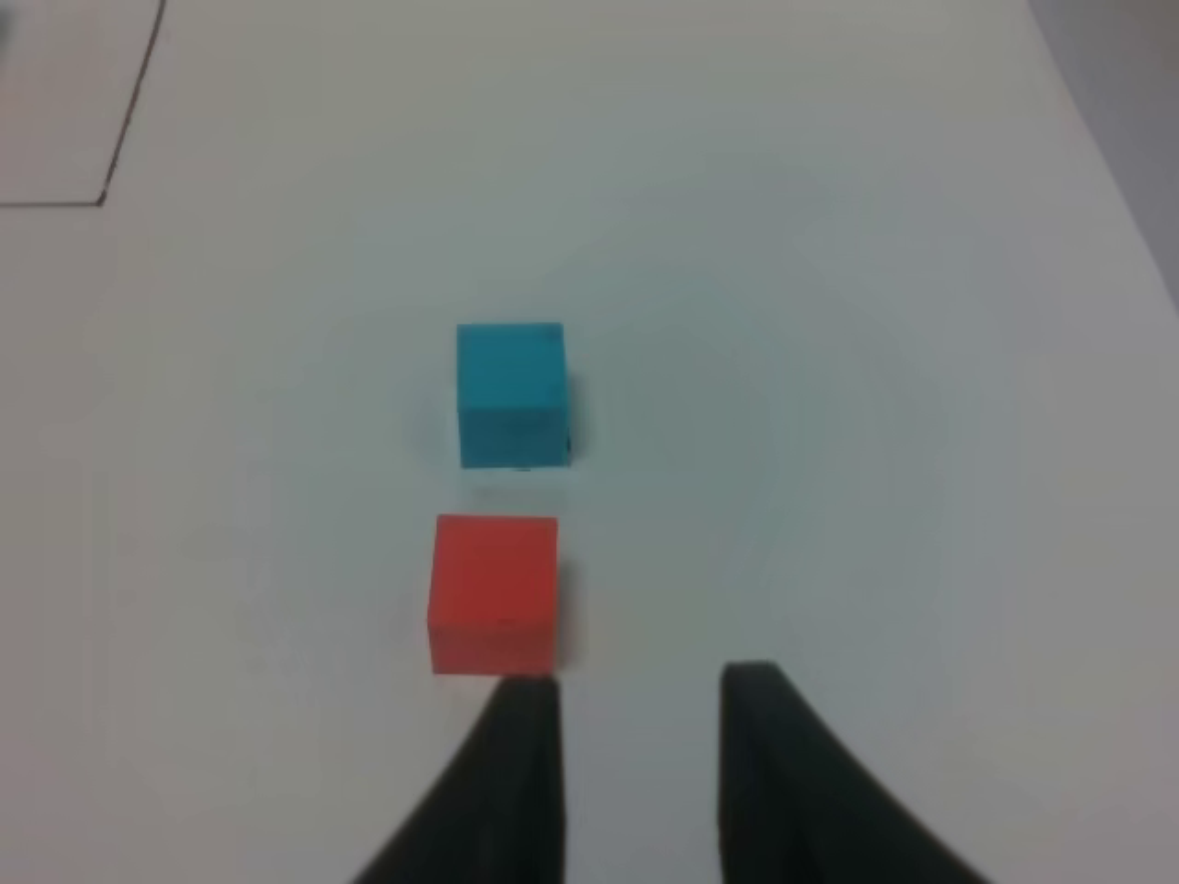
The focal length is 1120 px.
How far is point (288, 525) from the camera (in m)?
0.41
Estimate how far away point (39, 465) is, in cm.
41.2
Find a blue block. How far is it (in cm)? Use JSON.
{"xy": [513, 382], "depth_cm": 40.8}
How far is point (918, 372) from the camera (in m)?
0.48
